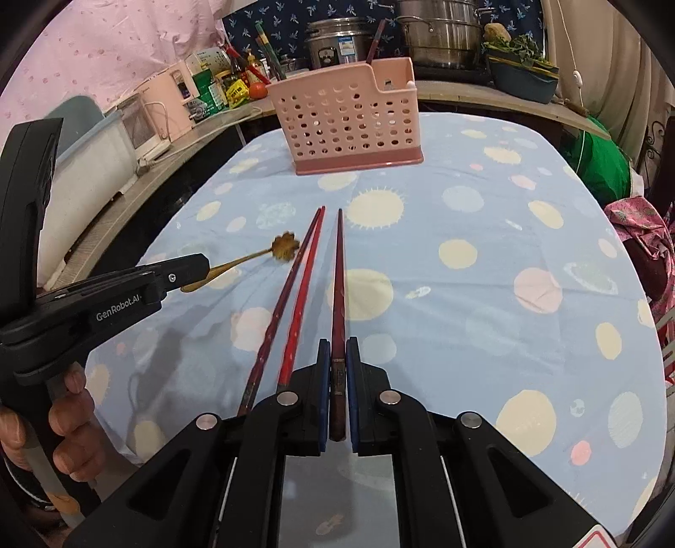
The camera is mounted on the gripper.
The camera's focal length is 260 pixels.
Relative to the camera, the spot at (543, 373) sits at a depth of 13.3cm.
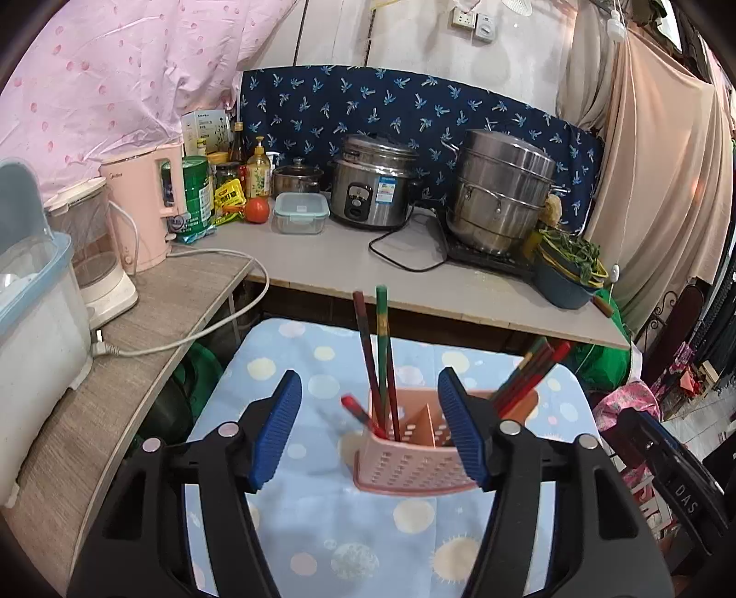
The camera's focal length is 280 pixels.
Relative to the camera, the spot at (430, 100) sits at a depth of 78.5cm.
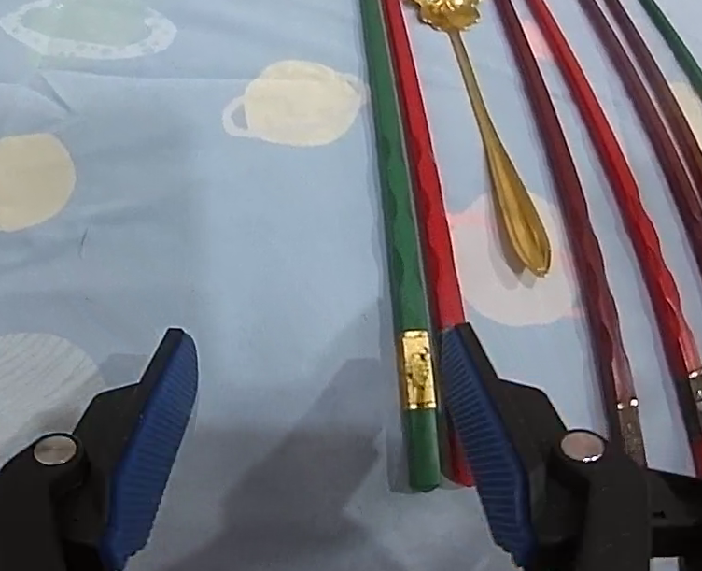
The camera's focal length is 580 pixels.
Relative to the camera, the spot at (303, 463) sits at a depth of 13.4cm.
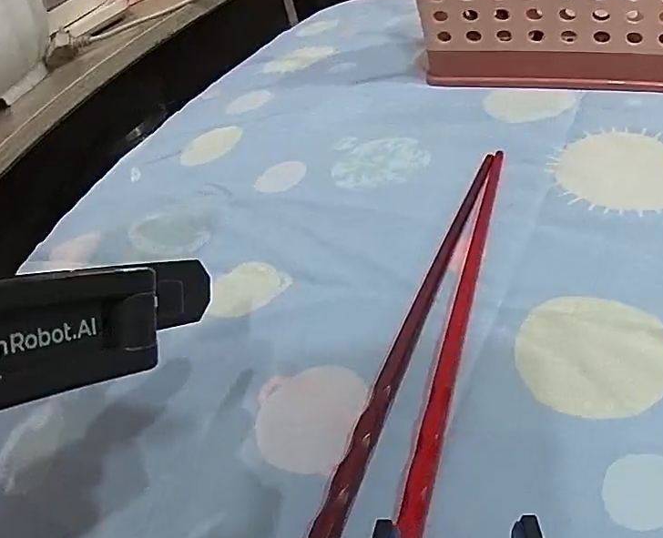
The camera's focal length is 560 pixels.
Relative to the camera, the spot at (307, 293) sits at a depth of 23.0cm.
